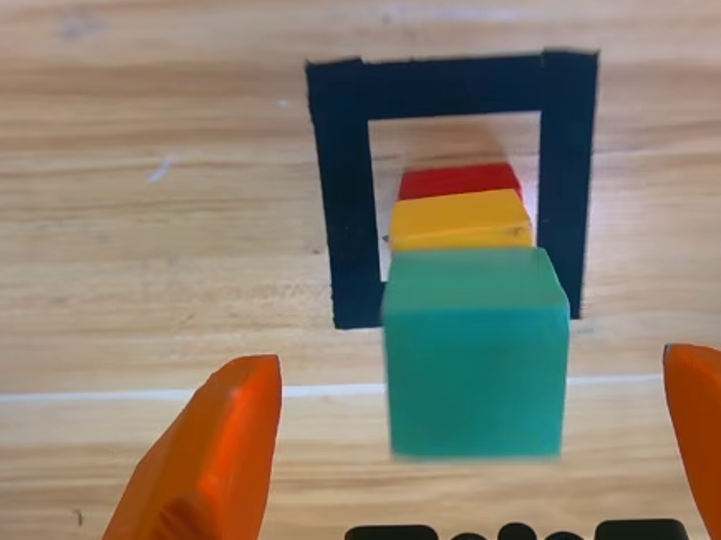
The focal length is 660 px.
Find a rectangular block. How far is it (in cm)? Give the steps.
Pixel: (491, 217)
Opposite edges: (392, 223), (528, 217)
Size in pixels = √((528 - 392)² + (223 - 217)²) = 136 px
Physical size ≈ 3.8 cm
Depth = focal length × physical size / size in pixels = 660 × 3.8 / 136 = 18.4 cm
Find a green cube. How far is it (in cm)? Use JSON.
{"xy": [476, 320], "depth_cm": 13.9}
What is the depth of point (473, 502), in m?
0.31
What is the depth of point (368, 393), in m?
0.29
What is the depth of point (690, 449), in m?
0.13
